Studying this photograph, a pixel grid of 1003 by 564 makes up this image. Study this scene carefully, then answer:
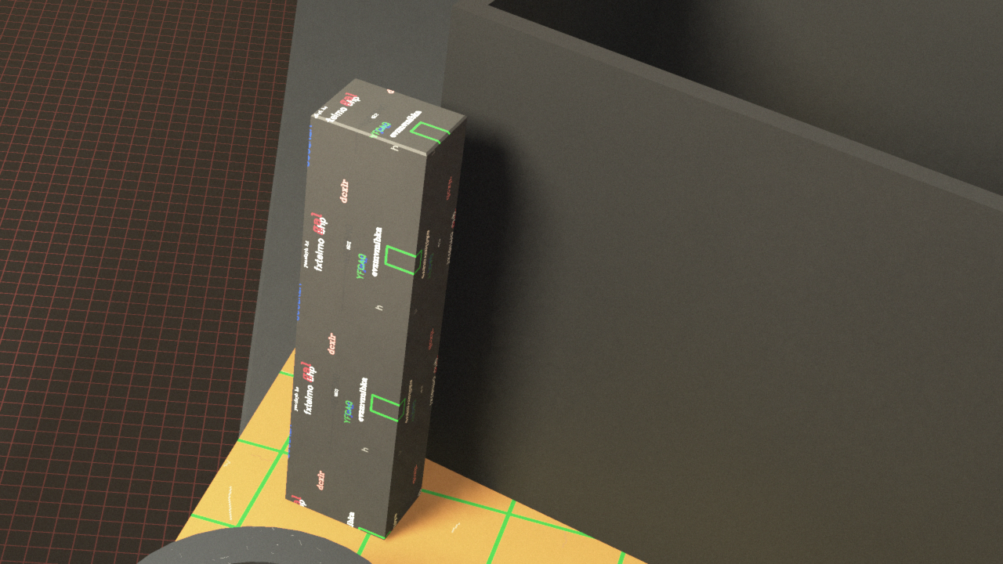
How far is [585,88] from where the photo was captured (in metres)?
0.688

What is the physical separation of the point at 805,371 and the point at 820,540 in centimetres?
7.7

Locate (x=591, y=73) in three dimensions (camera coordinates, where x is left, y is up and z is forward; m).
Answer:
(-0.033, 0.077, 0.684)

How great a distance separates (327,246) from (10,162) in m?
1.980

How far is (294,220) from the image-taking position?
96.4 centimetres

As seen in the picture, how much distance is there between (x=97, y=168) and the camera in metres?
2.598

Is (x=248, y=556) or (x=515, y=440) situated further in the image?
(x=515, y=440)

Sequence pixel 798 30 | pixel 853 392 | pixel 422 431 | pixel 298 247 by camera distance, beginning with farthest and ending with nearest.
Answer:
1. pixel 298 247
2. pixel 798 30
3. pixel 422 431
4. pixel 853 392

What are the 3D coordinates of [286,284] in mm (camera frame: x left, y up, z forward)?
(106, -1, 918)

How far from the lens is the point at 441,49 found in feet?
3.716

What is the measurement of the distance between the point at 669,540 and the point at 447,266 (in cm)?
15.1

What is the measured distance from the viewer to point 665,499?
30.06 inches

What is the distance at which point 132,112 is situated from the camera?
2.730 metres

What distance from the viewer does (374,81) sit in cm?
109.1

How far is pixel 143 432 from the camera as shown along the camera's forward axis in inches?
85.08

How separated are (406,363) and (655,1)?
244 mm

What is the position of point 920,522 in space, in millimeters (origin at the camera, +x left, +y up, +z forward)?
(-159, -91, 704)

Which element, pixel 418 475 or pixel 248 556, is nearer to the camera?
pixel 248 556

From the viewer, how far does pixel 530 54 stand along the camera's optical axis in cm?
69.4

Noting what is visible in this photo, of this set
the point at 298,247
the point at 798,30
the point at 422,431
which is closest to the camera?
the point at 422,431

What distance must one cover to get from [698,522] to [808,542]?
48 millimetres

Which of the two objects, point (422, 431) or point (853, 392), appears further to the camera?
point (422, 431)

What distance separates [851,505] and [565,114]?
0.613 ft
